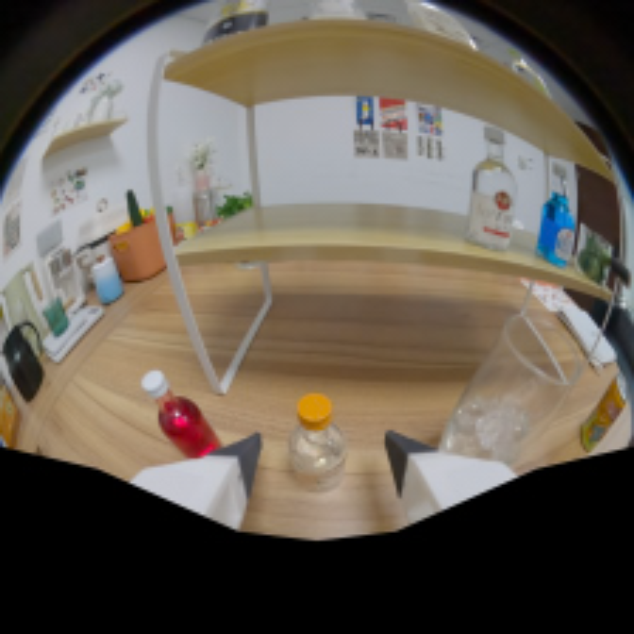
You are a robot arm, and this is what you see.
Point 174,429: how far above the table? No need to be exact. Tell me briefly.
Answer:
It's 6 cm up.
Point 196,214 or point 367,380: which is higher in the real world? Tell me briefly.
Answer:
Point 196,214 is higher.
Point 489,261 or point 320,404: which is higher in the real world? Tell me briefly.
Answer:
It's point 489,261.
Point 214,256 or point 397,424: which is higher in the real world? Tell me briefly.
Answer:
It's point 214,256.
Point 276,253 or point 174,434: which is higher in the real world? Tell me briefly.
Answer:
Point 276,253 is higher.
